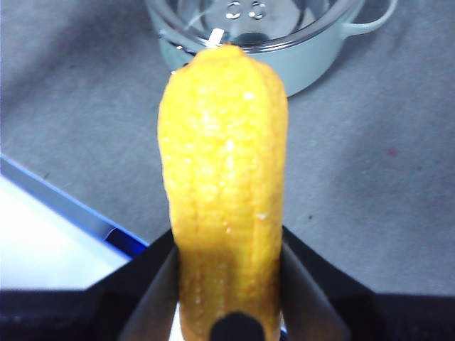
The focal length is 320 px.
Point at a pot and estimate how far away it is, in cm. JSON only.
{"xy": [284, 50], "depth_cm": 30.8}
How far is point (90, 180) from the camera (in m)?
0.427
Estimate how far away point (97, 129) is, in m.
0.440
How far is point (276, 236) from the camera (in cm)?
10.4
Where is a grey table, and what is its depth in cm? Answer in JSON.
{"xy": [370, 185], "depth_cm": 40.2}
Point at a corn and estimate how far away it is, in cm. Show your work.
Position in the image: (224, 192)
Endpoints: (166, 192), (282, 192)
Size in the image = 282 − 166 = 116 px
Real size ≈ 3.7 cm
Depth = focal length × real size / size in the image = 320 × 3.7 / 116 = 10.2 cm
